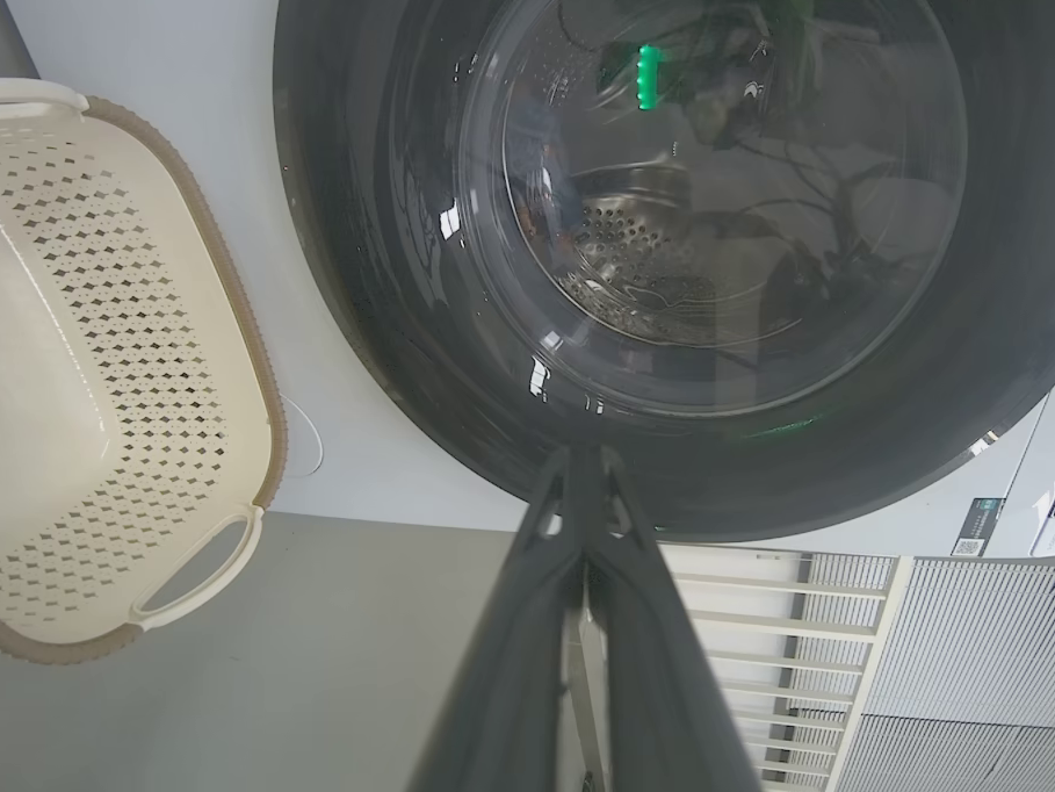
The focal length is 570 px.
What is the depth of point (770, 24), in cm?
29.8
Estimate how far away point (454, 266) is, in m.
0.364
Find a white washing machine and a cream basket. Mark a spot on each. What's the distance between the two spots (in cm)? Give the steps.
White washing machine: at (948, 163), depth ~ 30.3 cm
Cream basket: at (71, 422), depth ~ 41.9 cm
Gap in the image plane ~ 60.9 cm
Depth gap = 41.9 - 30.3 = 11.6 cm
Total distance = sqrt(gap in the image plane**2 + depth gap**2) = sqrt(60.9**2 + 11.6**2) = 62.0 cm
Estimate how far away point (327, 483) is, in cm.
52.5
